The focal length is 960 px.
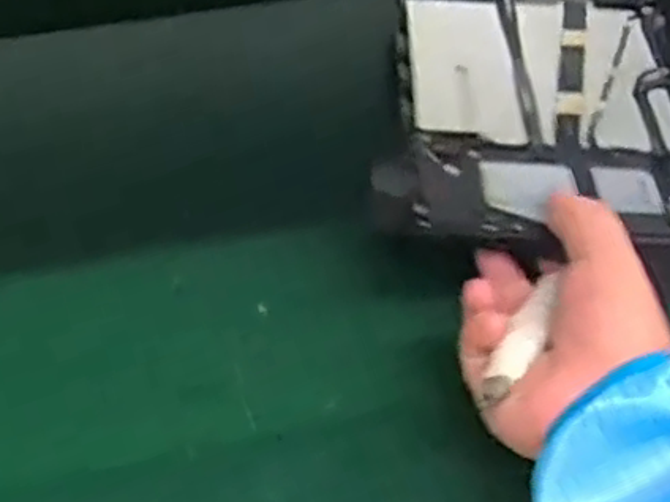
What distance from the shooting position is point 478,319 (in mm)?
393

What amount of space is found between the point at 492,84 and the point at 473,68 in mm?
17

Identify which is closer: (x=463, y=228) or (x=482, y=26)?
(x=463, y=228)

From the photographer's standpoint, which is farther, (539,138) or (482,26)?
(482,26)

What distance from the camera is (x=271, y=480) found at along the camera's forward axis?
1.363 ft

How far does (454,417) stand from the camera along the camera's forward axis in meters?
0.410

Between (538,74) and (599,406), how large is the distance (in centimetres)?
23.5

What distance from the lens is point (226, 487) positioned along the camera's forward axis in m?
0.413

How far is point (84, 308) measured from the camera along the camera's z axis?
48.7 centimetres

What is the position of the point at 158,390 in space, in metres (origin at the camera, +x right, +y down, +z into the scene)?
(-0.082, 0.065, 0.447)

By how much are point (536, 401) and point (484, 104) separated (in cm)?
17.9

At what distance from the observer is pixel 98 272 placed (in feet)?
1.689

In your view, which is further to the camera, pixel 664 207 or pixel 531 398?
pixel 664 207

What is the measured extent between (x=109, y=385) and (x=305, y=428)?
9.7cm

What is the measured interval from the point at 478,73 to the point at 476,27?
0.141ft

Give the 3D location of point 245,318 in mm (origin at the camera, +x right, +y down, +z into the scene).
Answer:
(-43, 33, 466)

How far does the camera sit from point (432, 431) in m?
0.411

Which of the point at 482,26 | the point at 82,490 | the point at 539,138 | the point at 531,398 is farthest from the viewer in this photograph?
the point at 482,26

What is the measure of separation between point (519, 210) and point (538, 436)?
0.353ft

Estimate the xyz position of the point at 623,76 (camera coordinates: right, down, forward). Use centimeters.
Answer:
(15.3, -9.2, 51.4)

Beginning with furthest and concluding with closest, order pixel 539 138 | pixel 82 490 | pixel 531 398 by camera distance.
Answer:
pixel 539 138, pixel 82 490, pixel 531 398

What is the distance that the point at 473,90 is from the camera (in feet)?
1.638

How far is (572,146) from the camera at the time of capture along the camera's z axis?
467 mm
